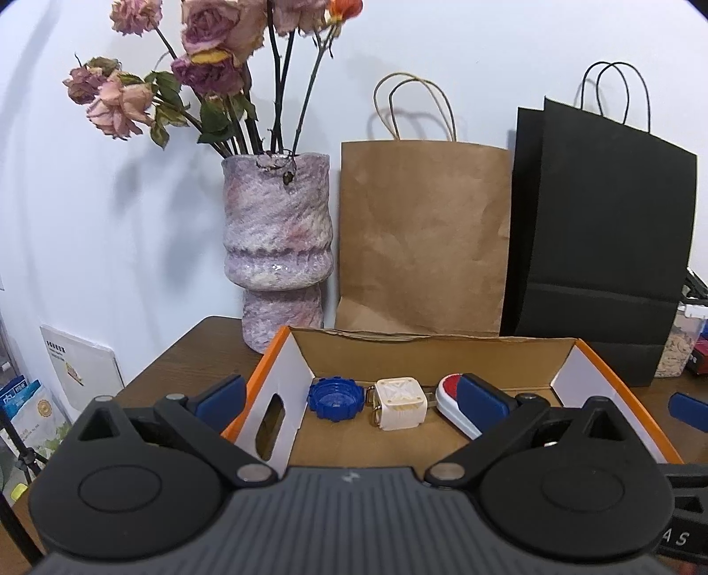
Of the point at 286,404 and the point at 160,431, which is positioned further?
the point at 286,404

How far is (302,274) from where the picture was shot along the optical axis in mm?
350

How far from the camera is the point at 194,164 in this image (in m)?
0.443

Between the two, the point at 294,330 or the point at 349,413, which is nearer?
the point at 349,413

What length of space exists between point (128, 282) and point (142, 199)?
7.00 inches

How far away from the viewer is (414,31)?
0.324m

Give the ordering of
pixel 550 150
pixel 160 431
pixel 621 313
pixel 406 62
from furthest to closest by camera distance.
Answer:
pixel 406 62 → pixel 621 313 → pixel 550 150 → pixel 160 431

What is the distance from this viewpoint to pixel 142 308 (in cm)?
56.3

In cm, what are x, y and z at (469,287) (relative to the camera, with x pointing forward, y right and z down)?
(35.8, 13.3, -0.9)

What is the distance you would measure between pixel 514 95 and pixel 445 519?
457mm

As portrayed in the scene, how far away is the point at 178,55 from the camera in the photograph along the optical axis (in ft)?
1.211

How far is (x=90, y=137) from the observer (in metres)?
0.449

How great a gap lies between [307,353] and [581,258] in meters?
0.312

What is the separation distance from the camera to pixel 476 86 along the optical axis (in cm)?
34.0

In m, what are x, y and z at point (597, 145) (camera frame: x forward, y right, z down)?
(0.252, 0.260, -0.159)

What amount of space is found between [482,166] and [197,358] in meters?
0.413

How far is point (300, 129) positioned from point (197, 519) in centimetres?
31.6

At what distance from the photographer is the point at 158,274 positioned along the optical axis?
52.6cm

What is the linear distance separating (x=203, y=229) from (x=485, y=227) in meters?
0.409

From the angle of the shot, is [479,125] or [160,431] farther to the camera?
[479,125]

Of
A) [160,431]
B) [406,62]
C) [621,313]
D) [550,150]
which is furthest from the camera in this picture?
[406,62]

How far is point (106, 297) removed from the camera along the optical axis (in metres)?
0.575

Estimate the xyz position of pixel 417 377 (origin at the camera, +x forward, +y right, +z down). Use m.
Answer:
(0.339, 0.069, 0.087)
